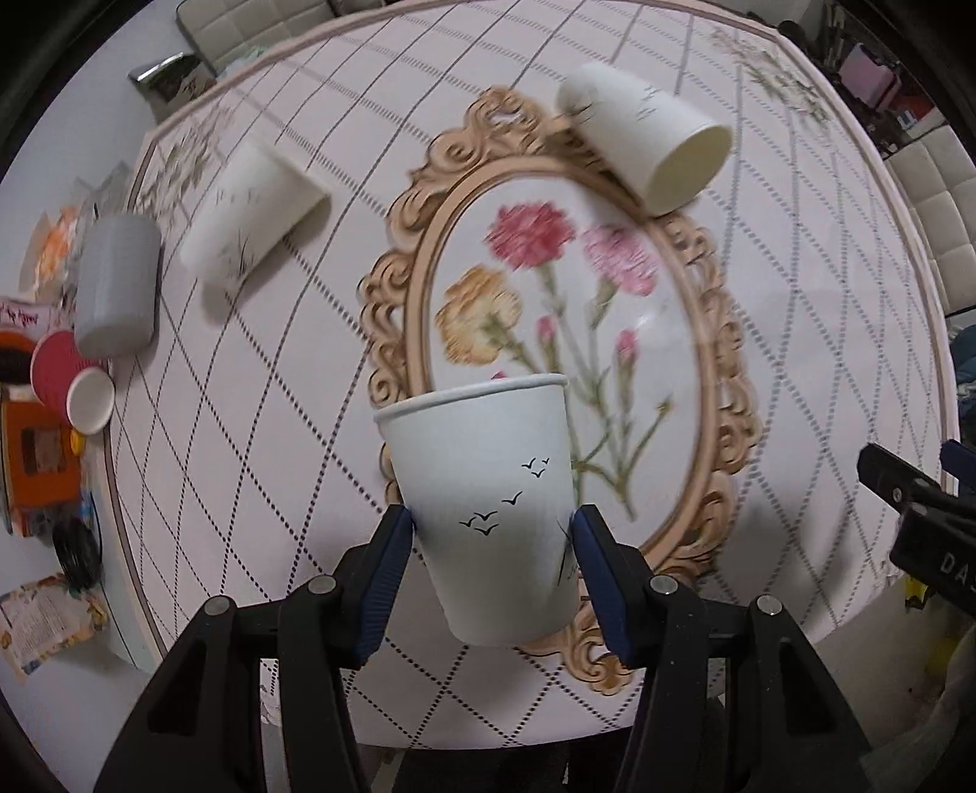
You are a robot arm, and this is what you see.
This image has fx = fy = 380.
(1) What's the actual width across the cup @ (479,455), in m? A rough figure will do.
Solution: 0.05 metres
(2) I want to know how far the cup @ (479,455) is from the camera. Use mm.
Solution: 100 millimetres
